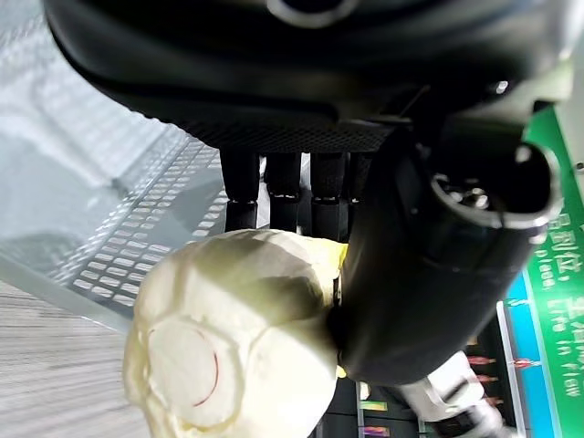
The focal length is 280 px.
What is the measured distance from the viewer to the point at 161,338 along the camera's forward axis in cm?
9.0

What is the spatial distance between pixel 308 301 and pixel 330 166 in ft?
0.229

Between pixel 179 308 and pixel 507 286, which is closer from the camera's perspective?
pixel 507 286

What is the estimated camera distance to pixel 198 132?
2.97 inches

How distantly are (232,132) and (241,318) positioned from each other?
5.3 cm

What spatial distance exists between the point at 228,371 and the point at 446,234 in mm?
71

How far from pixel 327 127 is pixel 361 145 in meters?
0.016

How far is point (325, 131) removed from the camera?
0.066 m

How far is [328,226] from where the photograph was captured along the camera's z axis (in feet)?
0.511

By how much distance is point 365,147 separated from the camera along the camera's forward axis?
0.074m

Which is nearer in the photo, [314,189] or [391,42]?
[391,42]

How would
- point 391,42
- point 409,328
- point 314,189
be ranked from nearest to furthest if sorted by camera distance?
point 391,42 → point 409,328 → point 314,189

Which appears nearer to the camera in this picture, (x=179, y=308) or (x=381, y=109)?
(x=381, y=109)

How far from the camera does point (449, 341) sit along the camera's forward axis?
0.066m

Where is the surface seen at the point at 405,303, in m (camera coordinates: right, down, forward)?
(0.022, 0.016, 0.061)

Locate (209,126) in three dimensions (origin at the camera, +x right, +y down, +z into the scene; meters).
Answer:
(-0.025, -0.027, 0.071)

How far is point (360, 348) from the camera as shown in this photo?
76 millimetres

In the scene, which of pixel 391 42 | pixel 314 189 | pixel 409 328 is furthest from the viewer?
pixel 314 189

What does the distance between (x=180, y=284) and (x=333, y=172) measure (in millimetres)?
82

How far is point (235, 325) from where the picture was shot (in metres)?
0.083

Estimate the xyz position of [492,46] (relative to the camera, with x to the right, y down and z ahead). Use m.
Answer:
(0.028, -0.028, 0.042)

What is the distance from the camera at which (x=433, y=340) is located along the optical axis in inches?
2.60

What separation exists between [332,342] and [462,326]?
35mm
